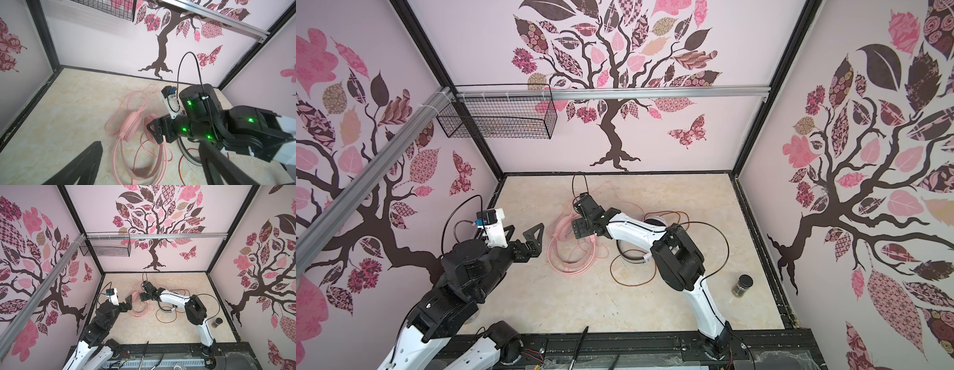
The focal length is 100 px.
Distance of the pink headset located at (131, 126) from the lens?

About 34.5 centimeters.

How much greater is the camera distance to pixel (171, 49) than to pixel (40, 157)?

About 35.0 centimeters.

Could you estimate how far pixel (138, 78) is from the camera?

About 68.3 centimeters.

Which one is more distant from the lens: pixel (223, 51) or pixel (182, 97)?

Pixel (223, 51).

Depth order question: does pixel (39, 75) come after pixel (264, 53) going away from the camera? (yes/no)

No.

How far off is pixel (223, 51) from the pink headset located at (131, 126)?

About 77.7 centimeters.

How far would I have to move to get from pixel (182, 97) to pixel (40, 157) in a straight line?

About 43.2 centimeters.

